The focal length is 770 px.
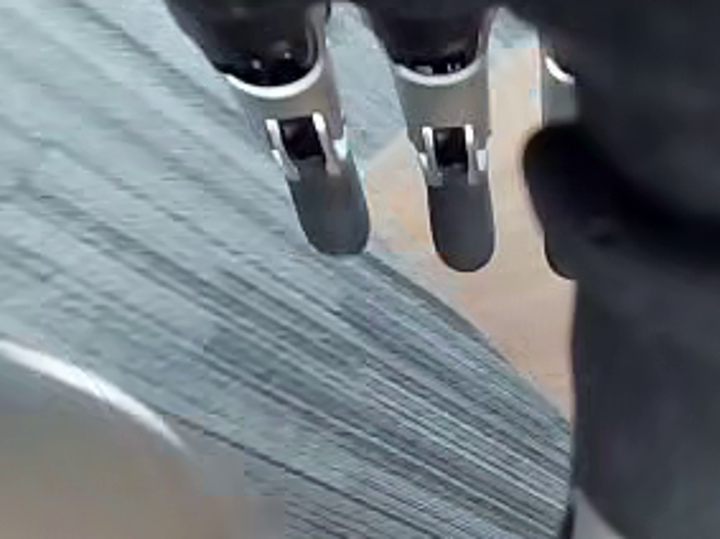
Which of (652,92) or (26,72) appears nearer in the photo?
(652,92)

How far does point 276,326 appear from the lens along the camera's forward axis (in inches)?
25.25

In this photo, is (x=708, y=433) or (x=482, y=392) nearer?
(x=708, y=433)

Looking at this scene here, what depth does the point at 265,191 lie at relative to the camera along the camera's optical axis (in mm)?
664

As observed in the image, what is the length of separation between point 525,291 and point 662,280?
1.720 feet

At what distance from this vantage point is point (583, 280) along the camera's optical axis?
6.1 centimetres

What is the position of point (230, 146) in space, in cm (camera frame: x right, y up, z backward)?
(-9.3, 9.1, -66.0)

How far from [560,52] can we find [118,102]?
0.610 metres

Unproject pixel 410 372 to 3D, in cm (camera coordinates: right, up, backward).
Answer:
(4.3, -8.9, -68.1)

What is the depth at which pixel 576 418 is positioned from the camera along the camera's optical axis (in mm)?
74

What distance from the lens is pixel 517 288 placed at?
56.9 centimetres

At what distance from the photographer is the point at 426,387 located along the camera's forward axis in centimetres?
68.3

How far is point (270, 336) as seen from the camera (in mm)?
639

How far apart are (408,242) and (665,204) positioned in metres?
0.578

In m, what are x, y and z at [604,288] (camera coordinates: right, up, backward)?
(0.019, -0.001, -0.059)

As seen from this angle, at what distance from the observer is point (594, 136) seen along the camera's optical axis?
5.8 centimetres

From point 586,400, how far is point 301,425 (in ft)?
1.894

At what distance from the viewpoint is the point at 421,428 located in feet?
2.206

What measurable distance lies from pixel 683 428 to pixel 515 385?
0.682 meters

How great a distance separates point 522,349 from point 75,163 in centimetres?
34.7
